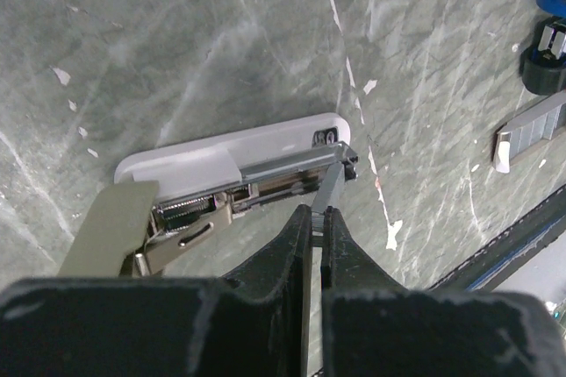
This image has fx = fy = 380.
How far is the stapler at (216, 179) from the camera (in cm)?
15.0
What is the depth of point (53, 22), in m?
0.114
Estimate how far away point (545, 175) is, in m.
0.379
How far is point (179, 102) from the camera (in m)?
0.147
